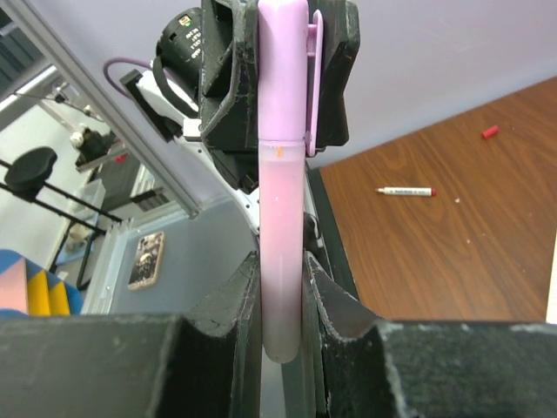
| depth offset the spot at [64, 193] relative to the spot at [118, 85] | 59.2 inches |
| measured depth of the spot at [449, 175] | 25.3 inches |
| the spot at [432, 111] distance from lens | 29.7 inches |
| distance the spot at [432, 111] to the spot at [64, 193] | 87.1 inches |
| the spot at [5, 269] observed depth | 71.4 inches |
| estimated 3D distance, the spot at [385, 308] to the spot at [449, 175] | 11.4 inches |
